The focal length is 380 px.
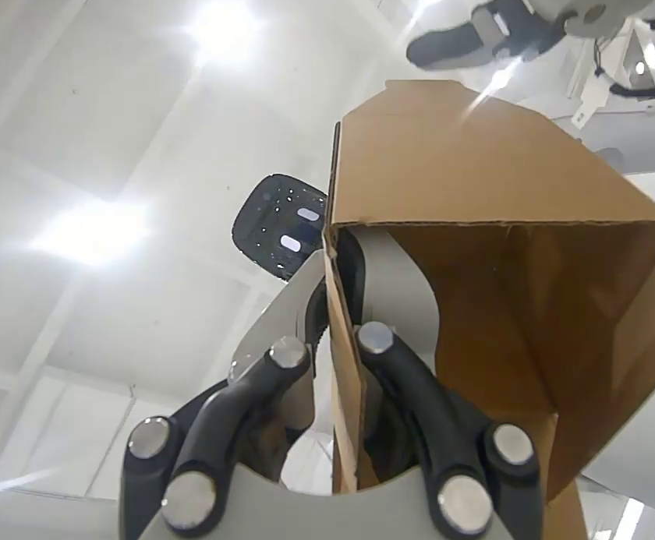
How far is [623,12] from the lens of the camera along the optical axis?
0.176 meters

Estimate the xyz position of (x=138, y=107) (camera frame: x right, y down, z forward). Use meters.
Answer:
(-1.911, -1.674, 3.664)

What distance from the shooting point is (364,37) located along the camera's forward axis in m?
3.871

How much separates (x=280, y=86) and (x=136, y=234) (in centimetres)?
223.3

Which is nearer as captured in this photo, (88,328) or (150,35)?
(150,35)

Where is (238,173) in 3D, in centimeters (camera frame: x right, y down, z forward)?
(-93.4, -107.4, 405.9)

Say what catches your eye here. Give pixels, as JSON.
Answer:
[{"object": "carton", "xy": [512, 245]}]

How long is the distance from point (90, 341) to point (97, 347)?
109 mm

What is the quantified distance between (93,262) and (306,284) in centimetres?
464.8

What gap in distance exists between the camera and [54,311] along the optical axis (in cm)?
403.6

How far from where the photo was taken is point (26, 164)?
352.7 centimetres

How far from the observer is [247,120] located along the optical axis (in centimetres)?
391.1

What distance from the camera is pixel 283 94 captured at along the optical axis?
389.7cm

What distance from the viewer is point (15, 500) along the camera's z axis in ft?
14.655

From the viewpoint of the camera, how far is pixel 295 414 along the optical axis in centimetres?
9.2

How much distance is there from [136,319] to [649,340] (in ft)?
15.912

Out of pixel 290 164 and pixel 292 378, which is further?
pixel 290 164
